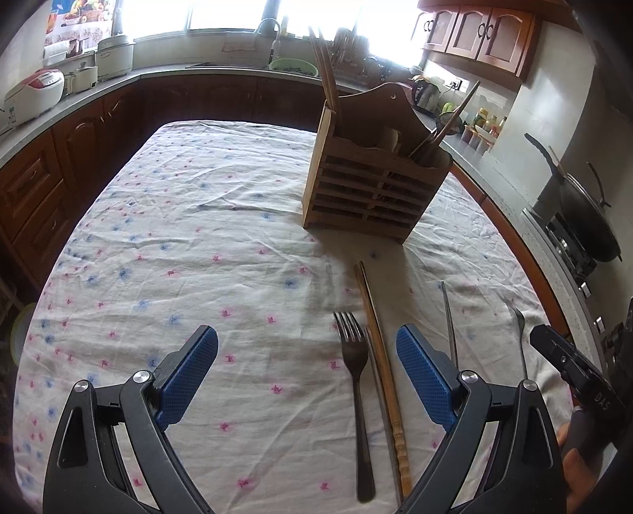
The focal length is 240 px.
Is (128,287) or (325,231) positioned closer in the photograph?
(128,287)

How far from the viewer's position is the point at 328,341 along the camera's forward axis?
0.199m

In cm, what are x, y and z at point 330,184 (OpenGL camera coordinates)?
(2.7, 7.9, -24.7)

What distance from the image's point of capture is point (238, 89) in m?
1.036

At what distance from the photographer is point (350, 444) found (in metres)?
0.142

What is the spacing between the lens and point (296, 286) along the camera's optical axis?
0.751ft

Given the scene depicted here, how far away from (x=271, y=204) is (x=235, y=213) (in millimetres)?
50

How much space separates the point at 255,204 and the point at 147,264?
0.150 meters

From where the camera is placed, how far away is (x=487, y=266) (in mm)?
334

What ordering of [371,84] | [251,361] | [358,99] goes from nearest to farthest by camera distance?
[251,361]
[358,99]
[371,84]

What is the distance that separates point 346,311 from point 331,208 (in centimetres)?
11.8

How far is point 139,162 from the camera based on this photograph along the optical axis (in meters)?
0.315

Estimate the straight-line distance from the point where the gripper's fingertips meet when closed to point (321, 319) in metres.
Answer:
0.085

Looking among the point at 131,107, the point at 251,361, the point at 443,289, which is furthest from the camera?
the point at 131,107

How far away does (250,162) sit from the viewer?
36.3 centimetres

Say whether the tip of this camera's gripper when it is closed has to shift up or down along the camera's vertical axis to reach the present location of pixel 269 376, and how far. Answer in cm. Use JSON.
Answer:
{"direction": "down", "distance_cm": 5.3}

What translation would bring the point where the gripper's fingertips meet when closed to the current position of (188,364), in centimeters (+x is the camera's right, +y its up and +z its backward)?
(-4.4, -0.5, 5.1)

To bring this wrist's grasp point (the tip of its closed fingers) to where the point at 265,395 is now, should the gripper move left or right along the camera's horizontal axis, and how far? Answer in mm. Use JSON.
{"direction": "left", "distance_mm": 29}

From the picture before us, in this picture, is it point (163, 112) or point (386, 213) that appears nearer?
point (386, 213)

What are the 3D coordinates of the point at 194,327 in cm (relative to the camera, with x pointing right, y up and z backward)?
(-8.9, -5.5, -17.9)

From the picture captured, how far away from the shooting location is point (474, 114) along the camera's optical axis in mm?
1012

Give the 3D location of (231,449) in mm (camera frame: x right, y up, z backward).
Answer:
(-50, -130, -124)

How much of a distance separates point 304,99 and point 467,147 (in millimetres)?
863

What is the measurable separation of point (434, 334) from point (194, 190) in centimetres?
33.7

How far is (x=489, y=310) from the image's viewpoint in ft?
0.879

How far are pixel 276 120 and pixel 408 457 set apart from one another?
1.449 m
